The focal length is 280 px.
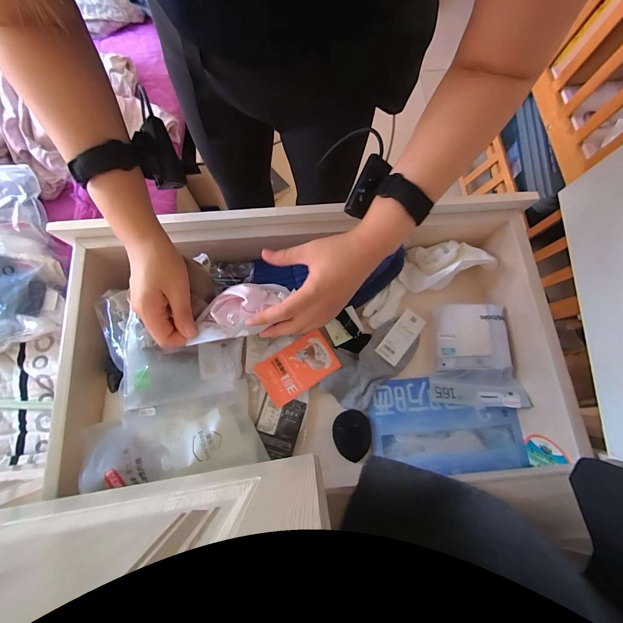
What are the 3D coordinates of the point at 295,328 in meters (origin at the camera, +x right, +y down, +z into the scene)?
(-0.018, 0.021, 0.332)

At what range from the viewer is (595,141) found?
2.446 feet

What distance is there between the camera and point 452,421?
1.475 ft

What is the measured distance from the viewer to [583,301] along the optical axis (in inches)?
14.54

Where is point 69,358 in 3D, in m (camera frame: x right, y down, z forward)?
(-0.331, 0.065, 0.385)

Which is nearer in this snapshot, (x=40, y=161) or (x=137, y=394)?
(x=137, y=394)

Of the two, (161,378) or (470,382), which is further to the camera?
(470,382)

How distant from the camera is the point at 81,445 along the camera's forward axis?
0.39 meters

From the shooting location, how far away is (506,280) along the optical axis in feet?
1.49

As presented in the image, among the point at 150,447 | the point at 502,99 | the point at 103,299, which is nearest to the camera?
the point at 502,99

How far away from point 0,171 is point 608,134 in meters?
1.41

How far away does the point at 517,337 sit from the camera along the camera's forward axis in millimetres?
441

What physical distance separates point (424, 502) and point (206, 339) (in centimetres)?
29.5

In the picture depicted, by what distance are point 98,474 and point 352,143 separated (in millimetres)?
621

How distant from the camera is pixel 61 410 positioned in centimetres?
36.7

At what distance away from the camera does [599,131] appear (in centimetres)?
74.2

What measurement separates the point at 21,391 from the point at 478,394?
36.52 inches

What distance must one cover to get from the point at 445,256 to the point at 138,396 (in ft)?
1.69

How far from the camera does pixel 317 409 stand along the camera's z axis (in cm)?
47.3

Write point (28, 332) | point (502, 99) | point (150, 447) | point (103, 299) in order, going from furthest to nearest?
point (28, 332) > point (103, 299) > point (150, 447) > point (502, 99)

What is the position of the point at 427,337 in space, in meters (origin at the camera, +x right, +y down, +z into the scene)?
(0.205, 0.046, 0.497)

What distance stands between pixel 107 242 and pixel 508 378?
673mm

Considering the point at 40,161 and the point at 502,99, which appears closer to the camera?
the point at 502,99
